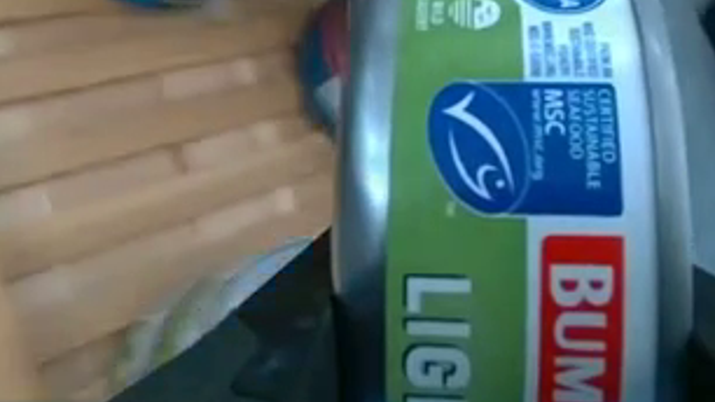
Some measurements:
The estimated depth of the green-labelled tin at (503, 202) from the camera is 73 millimeters.
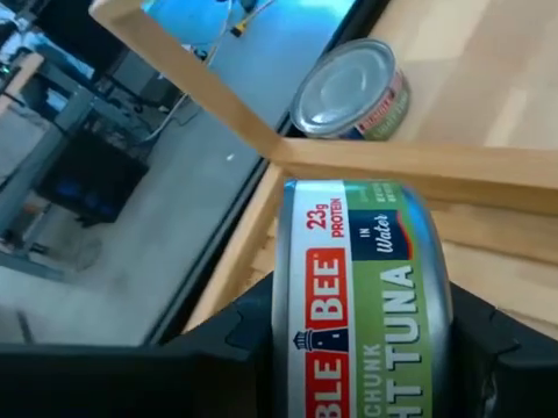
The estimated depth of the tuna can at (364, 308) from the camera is 69 millimeters.
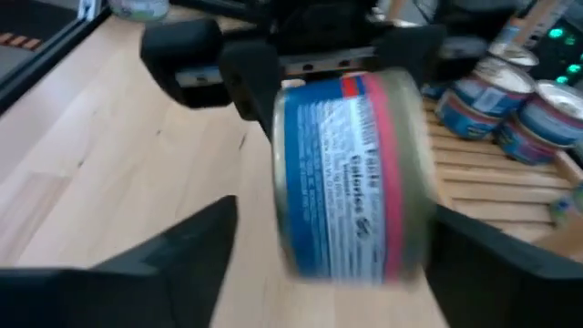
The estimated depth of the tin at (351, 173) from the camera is 88 millimeters.
